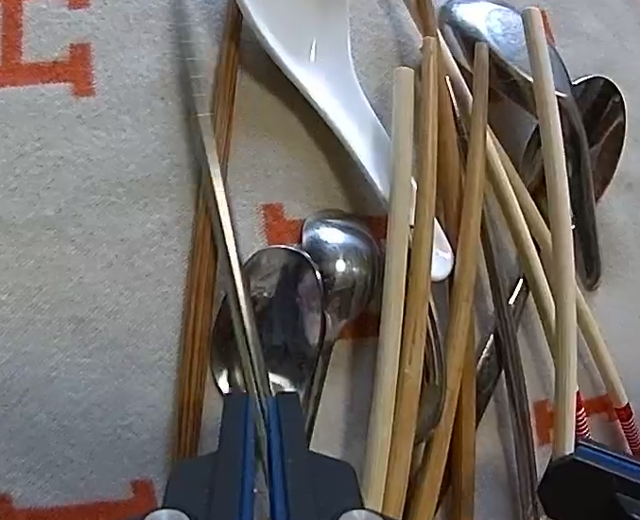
Operator: How far off is the spot at [285, 237] from whoever took this picture in cm? Round it.
Robot: About 16 centimeters
Operator: Give me the depth of the spot at [128, 230]. [cm] Round it.
Robot: About 15 centimeters
Operator: does the camera sit more than 7 centimeters from the spot at [97, 159]
Robot: Yes
Operator: What depth would a depth sensor at the camera report for the spot at [175, 78] in cm? Round it.
Robot: About 16 centimeters
Operator: Distance of the spot at [189, 142] from camera < 6 centimeters?
Robot: No
Operator: Checking: how far is the spot at [499, 500] from my camera right now in cm? Round it.
Robot: About 18 centimeters
Operator: I'd like the distance from the camera to the spot at [432, 318]. [cm] Round it.
Robot: About 16 centimeters
